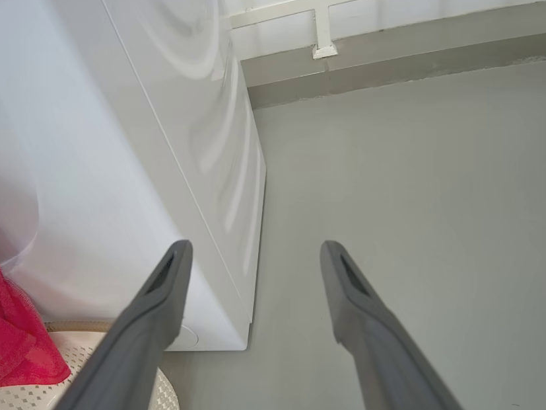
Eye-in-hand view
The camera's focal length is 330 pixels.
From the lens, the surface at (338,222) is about 0.580 m away.
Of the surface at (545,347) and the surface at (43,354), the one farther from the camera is the surface at (545,347).
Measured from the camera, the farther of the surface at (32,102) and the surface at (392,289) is the surface at (392,289).
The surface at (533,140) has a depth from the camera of 0.619 m.
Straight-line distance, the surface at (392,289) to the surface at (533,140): 0.415 m.
